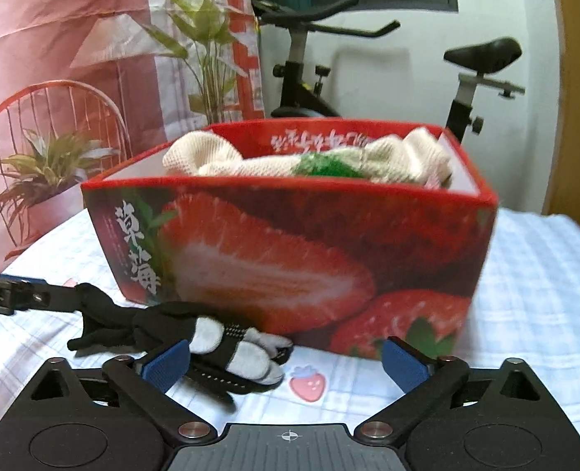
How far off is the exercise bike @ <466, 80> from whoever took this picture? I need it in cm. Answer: 68.5 centimetres
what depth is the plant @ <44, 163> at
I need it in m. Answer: 0.476 metres
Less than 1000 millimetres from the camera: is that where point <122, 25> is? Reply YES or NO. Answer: YES
